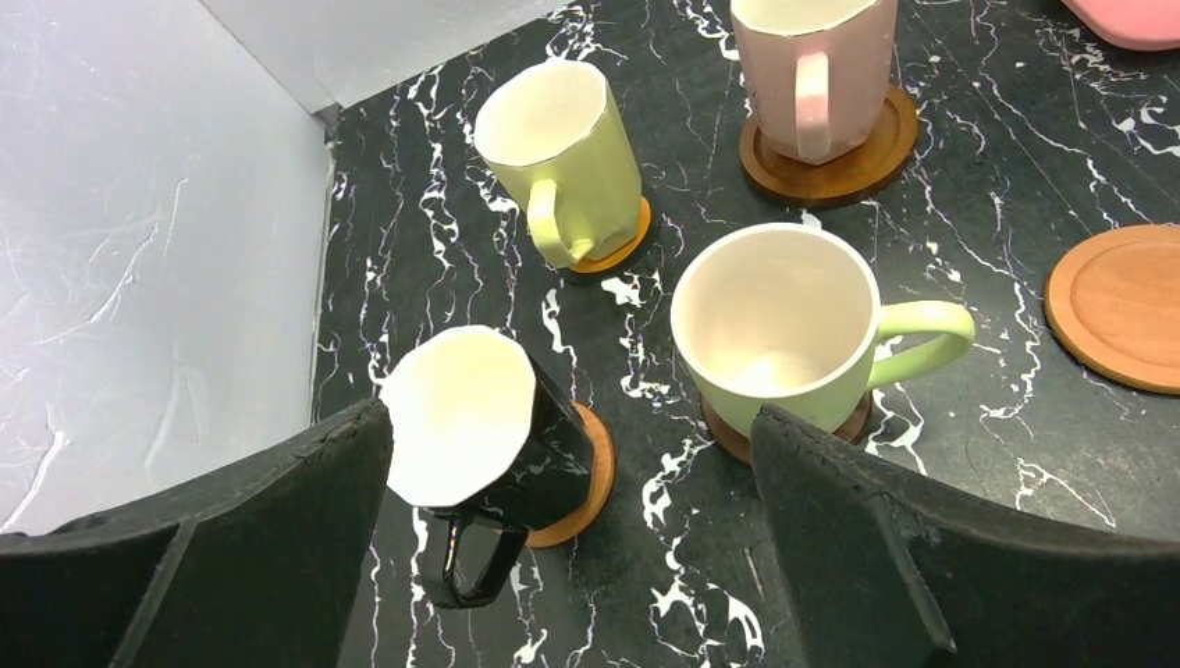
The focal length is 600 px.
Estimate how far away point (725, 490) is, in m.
0.32
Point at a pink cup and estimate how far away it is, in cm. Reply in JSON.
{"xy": [813, 42], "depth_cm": 29.2}
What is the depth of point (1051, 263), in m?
0.31
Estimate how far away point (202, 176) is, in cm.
48.9
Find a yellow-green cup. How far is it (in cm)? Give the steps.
Location: (551, 135)
Edge pixels: (517, 75), (621, 246)
Size in pixels = sqrt((621 - 517)^2 + (246 - 75)^2) = 200 px
Actual size ≈ 12.4 cm
Depth = focal length * actual size / size in pixels = 600 * 12.4 / 200 = 37.2 cm
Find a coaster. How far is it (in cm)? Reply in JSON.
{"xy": [1112, 291], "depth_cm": 29.1}
